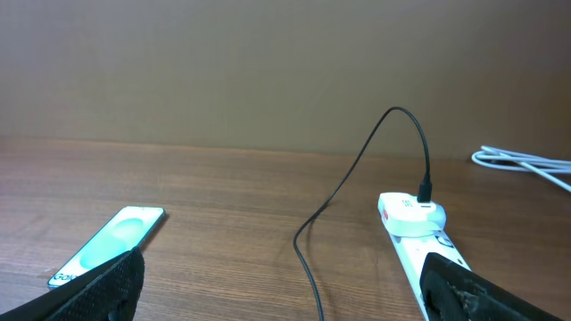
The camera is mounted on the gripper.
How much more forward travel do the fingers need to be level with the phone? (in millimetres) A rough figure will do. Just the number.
231
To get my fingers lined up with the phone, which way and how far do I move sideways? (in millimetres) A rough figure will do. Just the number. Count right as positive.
-214
